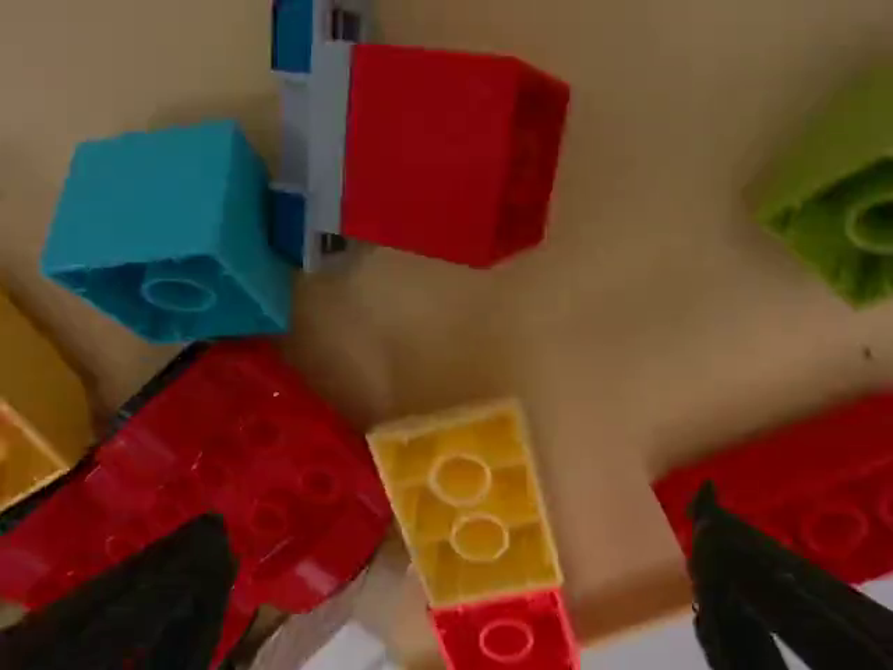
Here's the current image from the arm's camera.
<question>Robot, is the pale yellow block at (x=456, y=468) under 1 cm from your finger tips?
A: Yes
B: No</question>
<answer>B</answer>
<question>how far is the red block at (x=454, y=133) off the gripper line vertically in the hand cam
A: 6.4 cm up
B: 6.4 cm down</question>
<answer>A</answer>
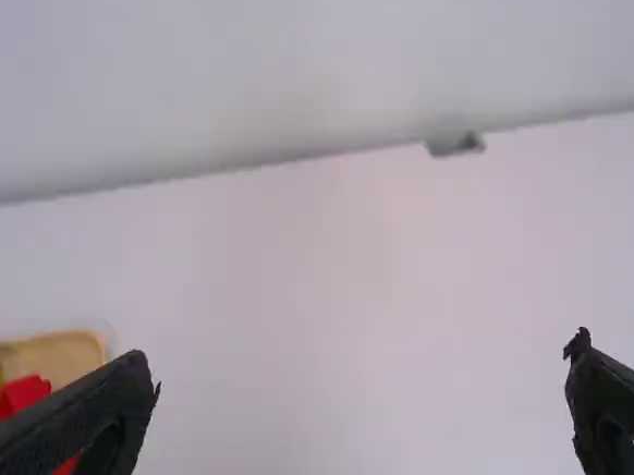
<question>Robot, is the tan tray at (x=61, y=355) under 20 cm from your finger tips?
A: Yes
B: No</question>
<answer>B</answer>
